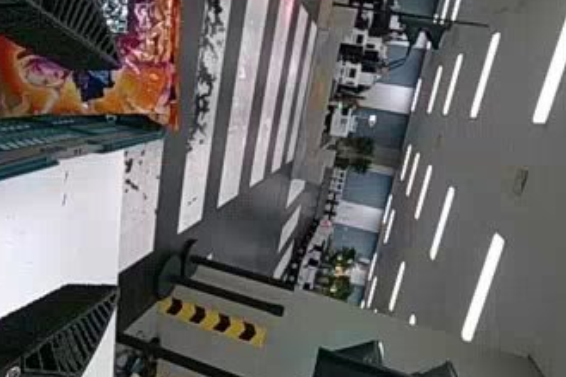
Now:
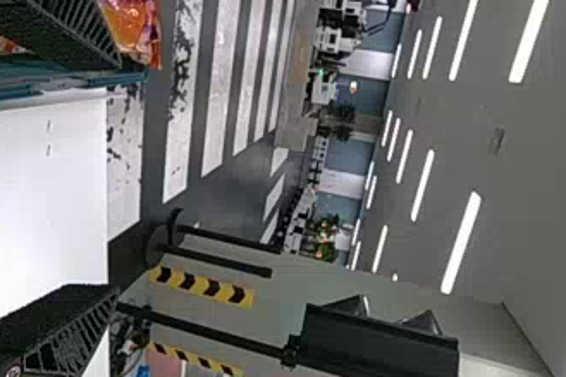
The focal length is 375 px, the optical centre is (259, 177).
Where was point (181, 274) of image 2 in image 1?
[192, 307]
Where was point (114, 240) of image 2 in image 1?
[127, 269]
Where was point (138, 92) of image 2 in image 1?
hidden
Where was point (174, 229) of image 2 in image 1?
[187, 261]
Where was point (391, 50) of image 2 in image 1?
[411, 85]
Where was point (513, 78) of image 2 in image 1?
[537, 119]
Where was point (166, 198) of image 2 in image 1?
[180, 229]
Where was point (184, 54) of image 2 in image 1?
[206, 88]
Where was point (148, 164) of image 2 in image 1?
[165, 195]
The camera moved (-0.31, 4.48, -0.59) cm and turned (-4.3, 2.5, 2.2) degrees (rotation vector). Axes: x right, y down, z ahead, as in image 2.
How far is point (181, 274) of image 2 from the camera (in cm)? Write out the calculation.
Match in image 1: (192, 307)
Lens distortion: small
Corrected for the turn = (192, 307) rotated by (4.3, -2.5, -2.2) degrees = (181, 280)
Shift in y = 280 - 274 = 6 px, too small to triangulate
Estimated depth ~ 273.2 cm
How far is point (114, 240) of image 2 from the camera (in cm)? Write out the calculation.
Match in image 1: (127, 269)
Lens distortion: small
Corrected for the turn = (127, 269) rotated by (4.3, -2.5, -2.2) degrees = (114, 246)
Shift in y = 246 - 240 = 6 px, too small to triangulate
Estimated depth ~ 220.9 cm
